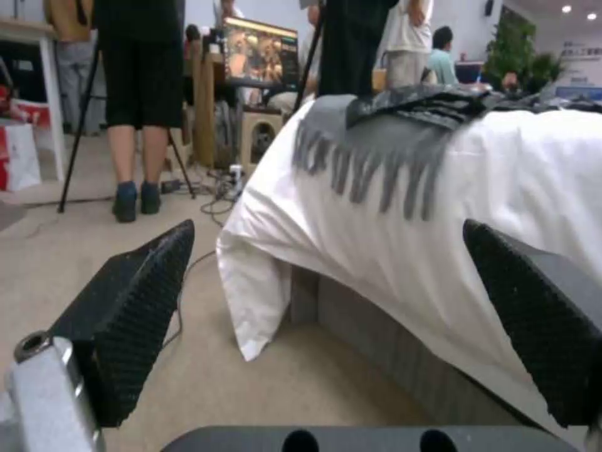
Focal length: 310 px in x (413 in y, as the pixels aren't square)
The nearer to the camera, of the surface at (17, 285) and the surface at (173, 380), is the surface at (173, 380).
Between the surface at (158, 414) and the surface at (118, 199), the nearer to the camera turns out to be the surface at (158, 414).
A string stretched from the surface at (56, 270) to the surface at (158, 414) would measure 79.0 cm.
